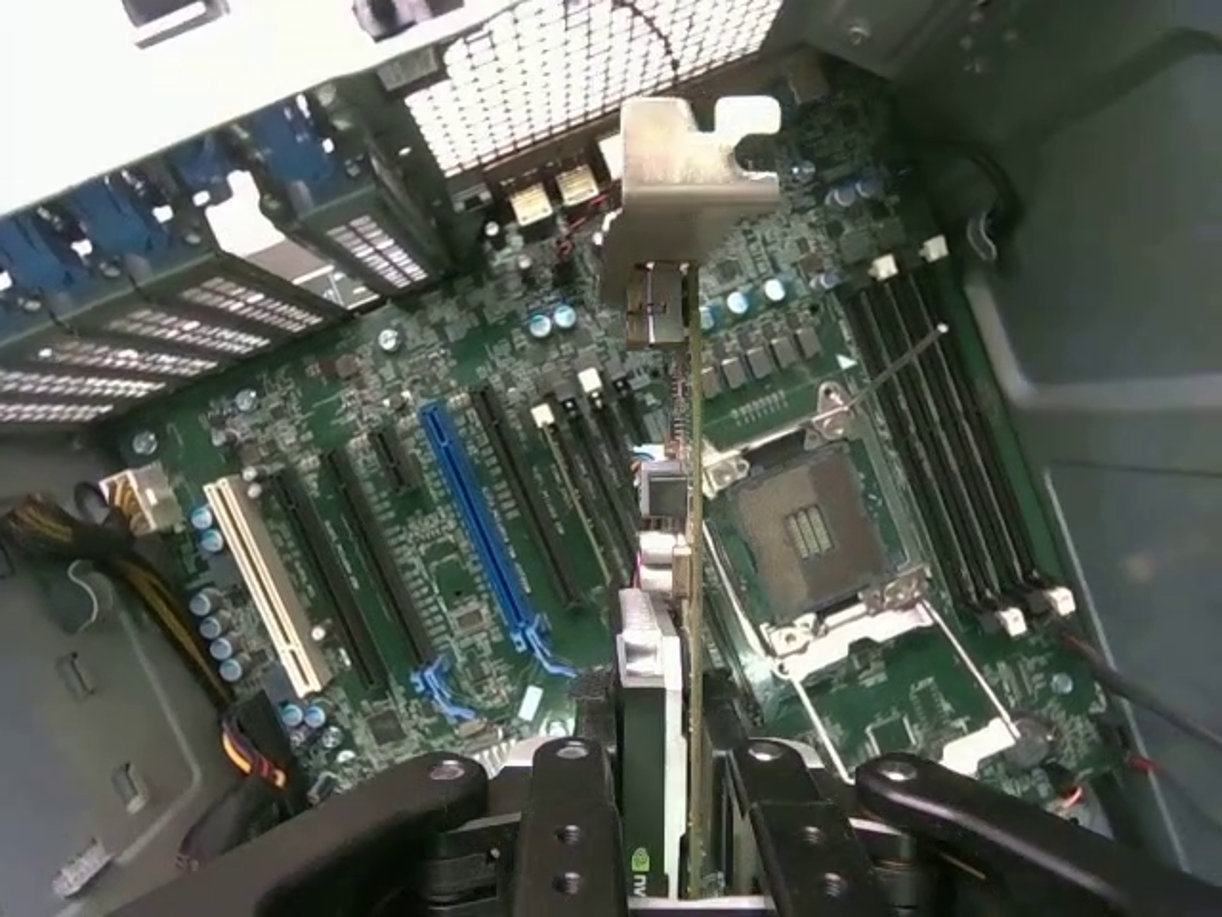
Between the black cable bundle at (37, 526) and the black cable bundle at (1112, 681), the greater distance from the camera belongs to the black cable bundle at (1112, 681).
